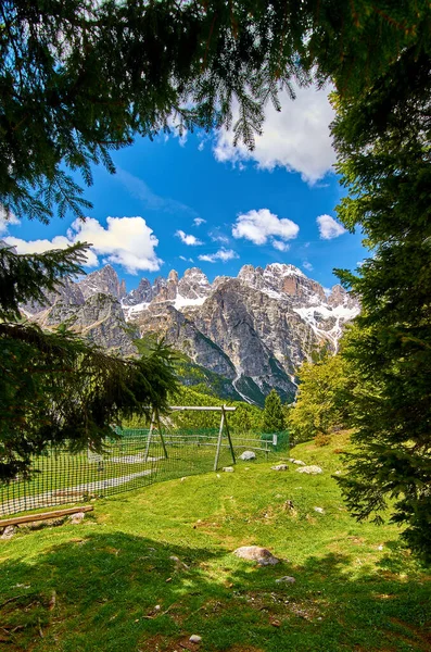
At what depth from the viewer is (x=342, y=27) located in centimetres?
169

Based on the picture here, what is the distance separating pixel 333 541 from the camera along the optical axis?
773 cm

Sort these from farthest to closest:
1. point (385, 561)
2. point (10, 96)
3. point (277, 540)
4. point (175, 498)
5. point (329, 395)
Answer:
point (329, 395) > point (175, 498) > point (277, 540) > point (385, 561) > point (10, 96)

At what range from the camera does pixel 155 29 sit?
2.20m

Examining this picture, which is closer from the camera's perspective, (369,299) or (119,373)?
(119,373)

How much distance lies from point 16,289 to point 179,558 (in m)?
5.88

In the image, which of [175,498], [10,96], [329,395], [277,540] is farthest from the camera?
[329,395]

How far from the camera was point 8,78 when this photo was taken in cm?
228

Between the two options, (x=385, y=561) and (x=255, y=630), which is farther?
(x=385, y=561)

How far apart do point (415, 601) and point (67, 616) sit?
4.72 m

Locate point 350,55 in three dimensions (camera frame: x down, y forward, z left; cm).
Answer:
(-161, 192, -80)

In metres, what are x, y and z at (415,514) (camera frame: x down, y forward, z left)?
(1.74, 2.97, -1.84)

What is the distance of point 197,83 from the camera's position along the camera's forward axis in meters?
2.49

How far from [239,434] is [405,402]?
69.3 feet

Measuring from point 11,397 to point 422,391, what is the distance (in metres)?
3.77

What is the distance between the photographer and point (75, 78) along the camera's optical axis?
2279 mm

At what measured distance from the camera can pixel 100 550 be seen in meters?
6.16

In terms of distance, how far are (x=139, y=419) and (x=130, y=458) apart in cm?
1159

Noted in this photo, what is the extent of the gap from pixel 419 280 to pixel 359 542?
22.0ft

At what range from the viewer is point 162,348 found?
4.33m

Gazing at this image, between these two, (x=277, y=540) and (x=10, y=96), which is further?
(x=277, y=540)

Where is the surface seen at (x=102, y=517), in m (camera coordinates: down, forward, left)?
(5.31, 8.92, 3.13)

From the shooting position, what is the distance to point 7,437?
2.08m
